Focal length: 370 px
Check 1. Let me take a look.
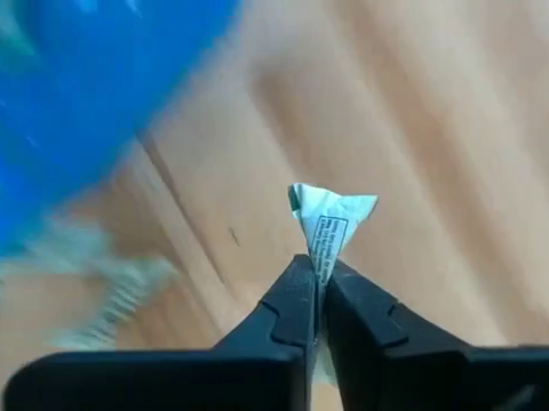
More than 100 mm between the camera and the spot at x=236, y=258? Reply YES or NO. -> YES
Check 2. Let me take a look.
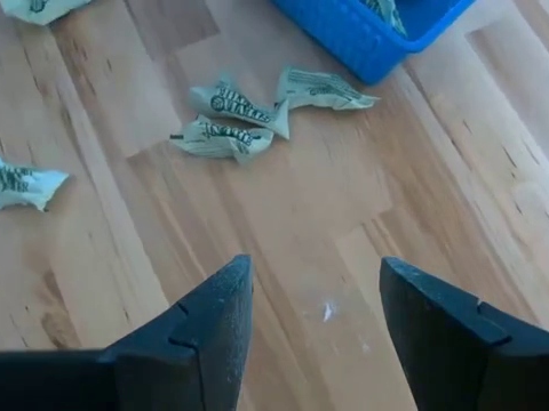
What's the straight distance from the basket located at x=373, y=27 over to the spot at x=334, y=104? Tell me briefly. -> About 43 mm.
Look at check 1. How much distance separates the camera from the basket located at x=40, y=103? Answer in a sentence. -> That's 152 mm.
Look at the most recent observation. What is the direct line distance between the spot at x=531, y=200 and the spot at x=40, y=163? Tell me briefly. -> Estimated: 266 mm.
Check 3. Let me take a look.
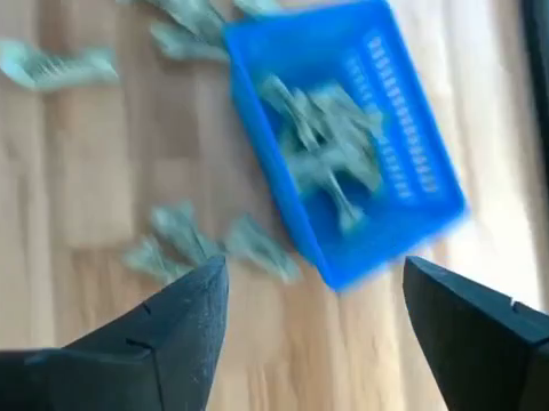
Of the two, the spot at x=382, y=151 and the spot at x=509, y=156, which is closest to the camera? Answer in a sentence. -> The spot at x=382, y=151 is nearer.
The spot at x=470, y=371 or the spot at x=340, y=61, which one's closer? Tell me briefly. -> Looks like the spot at x=470, y=371.
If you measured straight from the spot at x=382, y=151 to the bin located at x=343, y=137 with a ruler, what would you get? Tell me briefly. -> Roughly 42 mm in a straight line.
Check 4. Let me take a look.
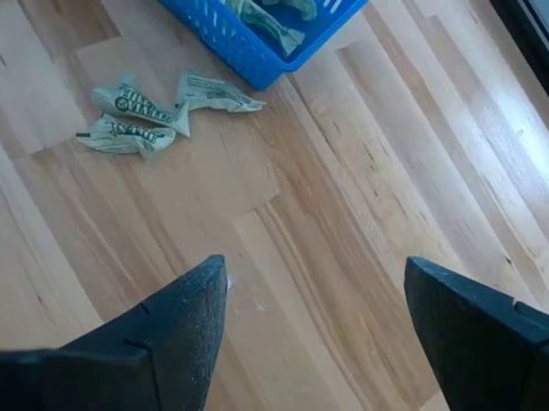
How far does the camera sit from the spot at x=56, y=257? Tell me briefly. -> Roughly 201 mm from the viewpoint.
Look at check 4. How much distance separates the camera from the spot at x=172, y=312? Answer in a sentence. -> It's roughly 72 mm from the lens.
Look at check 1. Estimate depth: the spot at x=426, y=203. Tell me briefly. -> Close to 153 mm.
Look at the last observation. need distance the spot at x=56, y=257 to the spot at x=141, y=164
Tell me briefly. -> Around 68 mm.
